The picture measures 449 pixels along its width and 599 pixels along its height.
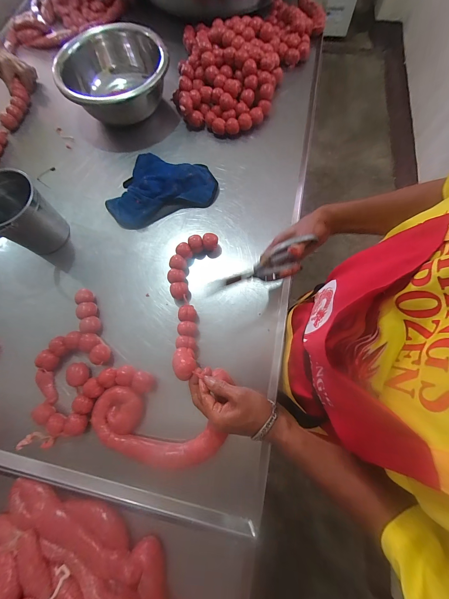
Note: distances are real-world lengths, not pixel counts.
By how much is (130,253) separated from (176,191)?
186mm

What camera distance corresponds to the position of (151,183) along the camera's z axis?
1.935 ft

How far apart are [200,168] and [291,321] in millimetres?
438

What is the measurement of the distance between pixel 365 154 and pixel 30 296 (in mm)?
1924

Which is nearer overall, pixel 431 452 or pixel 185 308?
pixel 431 452

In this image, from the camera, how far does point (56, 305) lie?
21.74 inches

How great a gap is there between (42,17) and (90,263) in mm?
970

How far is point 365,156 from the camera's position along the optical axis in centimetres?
157.3

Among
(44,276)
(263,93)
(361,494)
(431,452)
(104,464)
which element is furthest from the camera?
(263,93)

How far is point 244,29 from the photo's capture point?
2.134 feet

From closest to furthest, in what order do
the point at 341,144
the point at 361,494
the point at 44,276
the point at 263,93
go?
the point at 361,494 < the point at 44,276 < the point at 263,93 < the point at 341,144

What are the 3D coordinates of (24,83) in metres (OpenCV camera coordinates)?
(-0.578, -0.624, 0.708)

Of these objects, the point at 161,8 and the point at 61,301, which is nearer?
the point at 61,301

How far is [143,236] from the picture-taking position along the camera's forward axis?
0.580m

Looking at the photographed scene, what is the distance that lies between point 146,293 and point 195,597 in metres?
0.584

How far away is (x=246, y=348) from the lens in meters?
0.494

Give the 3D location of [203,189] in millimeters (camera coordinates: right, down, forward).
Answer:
(-50, -267, 594)

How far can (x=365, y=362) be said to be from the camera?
0.775 ft

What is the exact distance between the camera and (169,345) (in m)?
0.505

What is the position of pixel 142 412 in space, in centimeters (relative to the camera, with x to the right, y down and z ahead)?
(-15.2, 21.0, 45.4)

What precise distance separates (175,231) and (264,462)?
525mm

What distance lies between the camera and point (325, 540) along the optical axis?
105.7 cm

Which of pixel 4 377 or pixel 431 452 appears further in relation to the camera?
pixel 4 377
